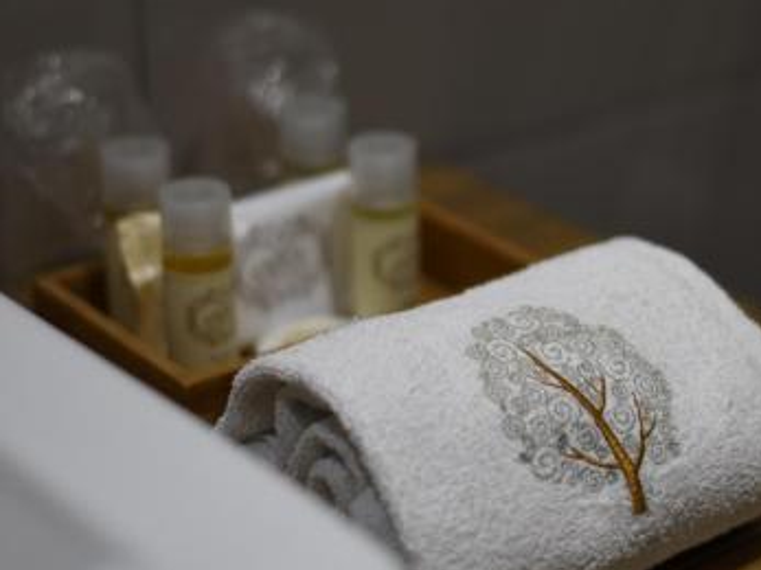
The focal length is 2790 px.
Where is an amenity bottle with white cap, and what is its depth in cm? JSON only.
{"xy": [132, 229], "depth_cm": 108.6}
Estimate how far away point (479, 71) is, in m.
1.302
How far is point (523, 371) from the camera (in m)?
0.941
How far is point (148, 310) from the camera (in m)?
1.087
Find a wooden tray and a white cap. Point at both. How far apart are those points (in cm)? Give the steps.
Wooden tray: at (211, 384), depth ≈ 102.8 cm
White cap: at (196, 215), depth ≈ 105.2 cm
Offset across the image ≈ 6.3 cm
Depth offset = 105.2 - 102.8 = 2.4 cm
Total distance = sqrt(offset across the image^2 + depth offset^2) = sqrt(6.3^2 + 2.4^2) = 6.7 cm
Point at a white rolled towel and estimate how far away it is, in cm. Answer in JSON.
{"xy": [542, 419], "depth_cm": 93.3}
